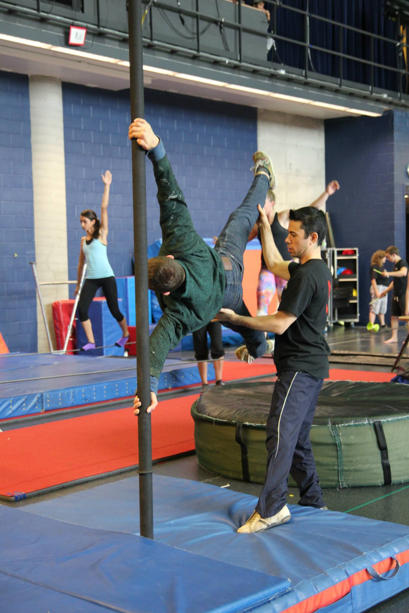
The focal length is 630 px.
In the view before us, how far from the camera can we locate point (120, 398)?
615 centimetres

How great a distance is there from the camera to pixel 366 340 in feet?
33.6

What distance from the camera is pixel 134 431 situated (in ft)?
15.8

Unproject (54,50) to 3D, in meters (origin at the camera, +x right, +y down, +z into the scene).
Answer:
(-1.84, -3.14, 7.77)

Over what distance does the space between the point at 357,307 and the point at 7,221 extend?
7.36m

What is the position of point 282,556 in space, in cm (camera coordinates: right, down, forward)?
(29, 91, 231)

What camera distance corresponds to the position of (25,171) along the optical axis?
8.79 metres

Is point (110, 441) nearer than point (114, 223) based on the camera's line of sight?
Yes

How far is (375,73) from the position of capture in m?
13.1

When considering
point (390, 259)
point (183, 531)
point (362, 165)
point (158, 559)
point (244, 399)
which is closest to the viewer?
point (158, 559)

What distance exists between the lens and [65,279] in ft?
30.0

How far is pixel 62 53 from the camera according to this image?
791 cm

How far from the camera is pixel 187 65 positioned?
29.7ft

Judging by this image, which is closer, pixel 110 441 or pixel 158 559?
pixel 158 559

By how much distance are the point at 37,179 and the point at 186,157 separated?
2855mm

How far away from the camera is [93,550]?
218 centimetres

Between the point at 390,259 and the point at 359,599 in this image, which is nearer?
the point at 359,599

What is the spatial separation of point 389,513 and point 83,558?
169cm

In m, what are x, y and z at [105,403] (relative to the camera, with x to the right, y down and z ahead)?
(-0.92, 0.90, 5.89)

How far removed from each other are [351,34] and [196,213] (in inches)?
208

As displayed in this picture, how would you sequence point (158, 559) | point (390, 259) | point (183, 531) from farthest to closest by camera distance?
point (390, 259) > point (183, 531) > point (158, 559)

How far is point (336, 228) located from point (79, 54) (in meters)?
7.25

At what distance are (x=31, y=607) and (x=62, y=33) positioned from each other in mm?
7295
